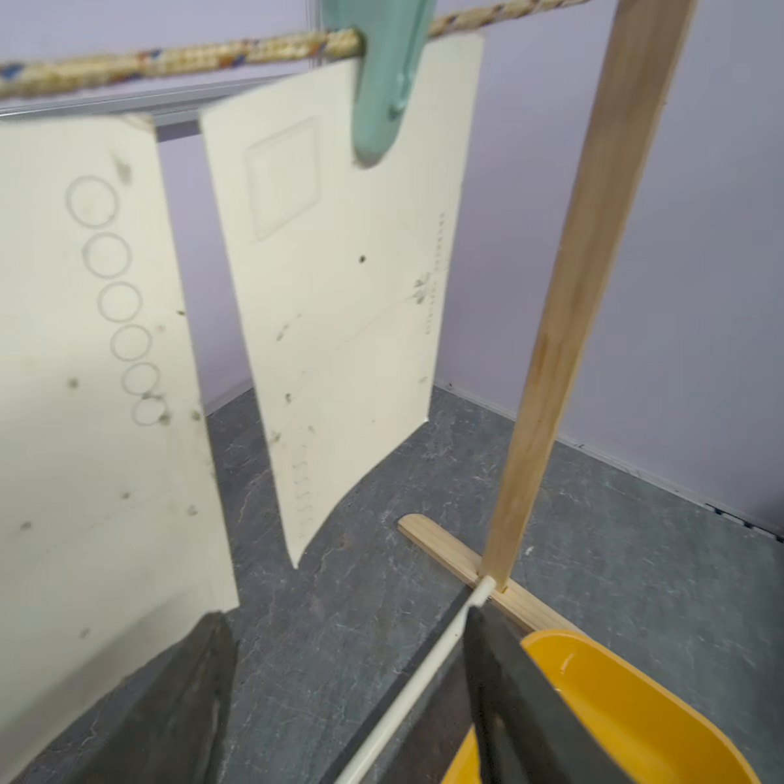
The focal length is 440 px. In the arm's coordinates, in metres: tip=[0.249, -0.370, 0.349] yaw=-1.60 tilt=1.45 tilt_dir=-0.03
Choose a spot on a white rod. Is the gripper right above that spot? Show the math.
White rod: at (366, 755)
Spot straight below the gripper: below the picture
Error right in the picture ≈ 0.009 m
Error up in the picture ≈ 0.081 m
Picture right, in the arm's axes = (cos(yaw), sin(yaw)) = (cos(-1.60), sin(-1.60)) = (-0.029, -1.000)
Picture up, in the arm's axes = (-sin(yaw), cos(yaw)) = (1.000, -0.029)
Move = error right × picture right + error up × picture up = 0.009 × (-0.029, -1.000) + 0.081 × (1.000, -0.029) = (0.081, -0.011) m
New position = tip + move = (0.249, -0.370) + (0.081, -0.011) = (0.330, -0.381) m
Length of the move = √(0.081² + (-0.011)²) = 0.082 m
Lined up (within 0.02 m)? 0.082 ≥ 0.02, so no
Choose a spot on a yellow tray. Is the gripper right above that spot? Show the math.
Yellow tray: at (662, 741)
Spot straight below the gripper: below the picture
Error right in the picture ≈ 0.234 m
Error up in the picture ≈ 0.084 m
Picture right, in the arm's axes = (cos(yaw), sin(yaw)) = (cos(-1.60), sin(-1.60)) = (-0.029, -1.000)
Picture up, in the arm's axes = (-sin(yaw), cos(yaw)) = (1.000, -0.029)
Move = error right × picture right + error up × picture up = 0.234 × (-0.029, -1.000) + 0.084 × (1.000, -0.029) = (0.077, -0.236) m
New position = tip + move = (0.249, -0.370) + (0.077, -0.236) = (0.326, -0.606) m
Length of the move = √(0.077² + (-0.236)²) = 0.248 m
Lined up (within 0.02 m)? 0.248 ≥ 0.02, so no
